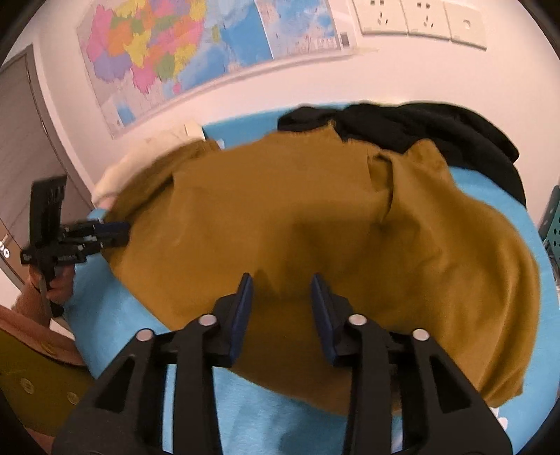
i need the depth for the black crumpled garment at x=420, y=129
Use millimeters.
213 millimeters.
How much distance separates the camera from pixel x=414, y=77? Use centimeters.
About 23.4 centimeters.
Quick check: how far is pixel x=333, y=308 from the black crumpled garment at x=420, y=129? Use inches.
Estimated: 10.4 inches.
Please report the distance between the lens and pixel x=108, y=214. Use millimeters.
Its depth is about 253 millimeters.
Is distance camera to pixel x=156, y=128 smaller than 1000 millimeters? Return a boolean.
True
